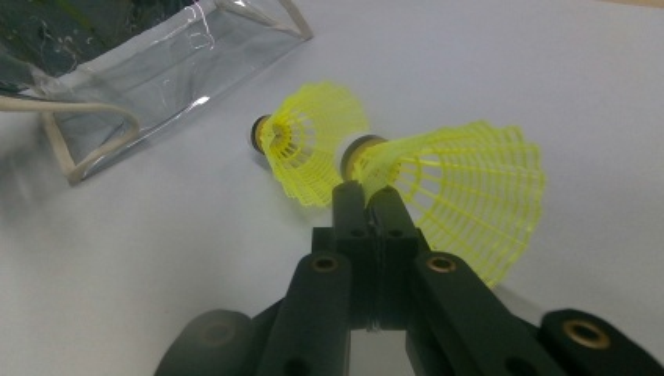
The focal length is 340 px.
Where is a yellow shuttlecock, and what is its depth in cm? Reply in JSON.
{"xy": [298, 135], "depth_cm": 20.9}
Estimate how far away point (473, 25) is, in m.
0.270
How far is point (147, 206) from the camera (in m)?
0.233
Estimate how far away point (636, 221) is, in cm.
14.6
